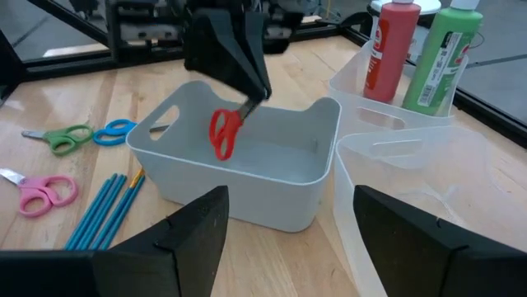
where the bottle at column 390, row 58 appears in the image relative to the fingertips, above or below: Above
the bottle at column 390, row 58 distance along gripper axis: 302 millimeters
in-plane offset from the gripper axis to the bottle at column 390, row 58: Right by 167 millimeters / up by 45 millimeters
